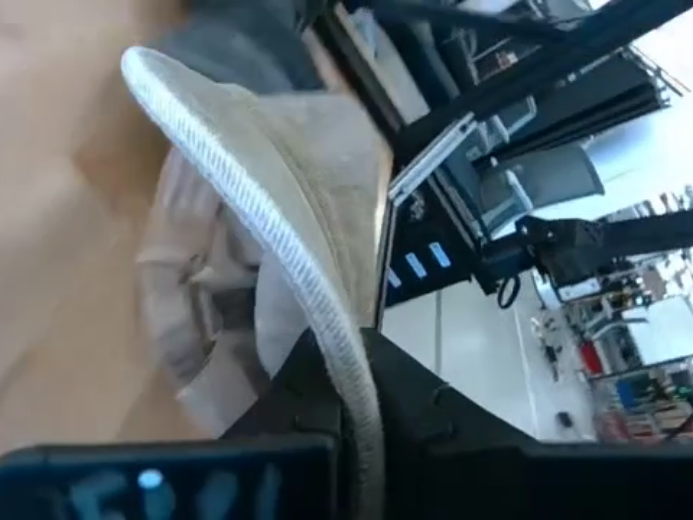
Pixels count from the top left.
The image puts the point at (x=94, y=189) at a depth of 8.6 inches.
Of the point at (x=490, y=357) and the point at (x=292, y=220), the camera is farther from the point at (x=490, y=357).
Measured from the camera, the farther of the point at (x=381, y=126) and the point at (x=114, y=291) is the point at (x=381, y=126).
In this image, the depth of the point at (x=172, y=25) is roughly 12.8 inches.
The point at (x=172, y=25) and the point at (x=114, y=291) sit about 8.6 inches from each other.
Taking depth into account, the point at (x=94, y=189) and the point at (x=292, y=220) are 7.0 inches apart.
